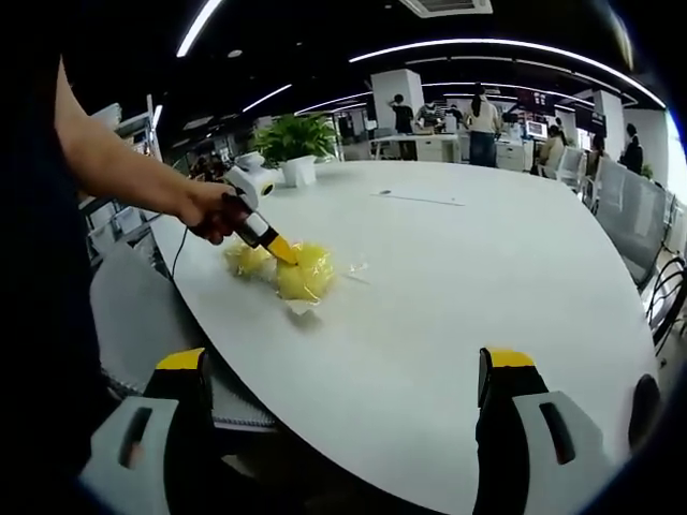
Distance from camera to point column 532, row 254: does it exceed 7.5 inches? Write 1 for yes and 0 for no. Answer: 1
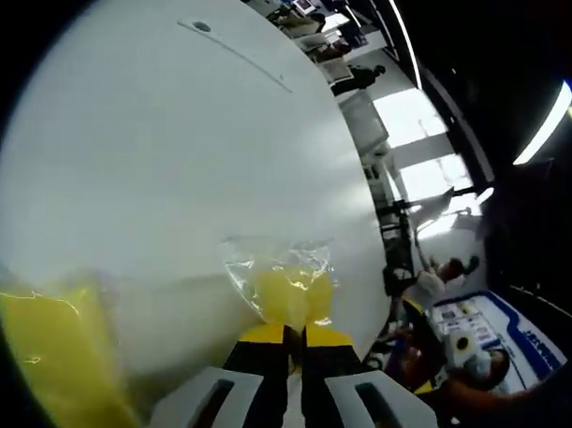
Distance from camera to point column 204, row 122: does it exceed 10 inches? Write 1 for yes and 0 for no. Answer: 0
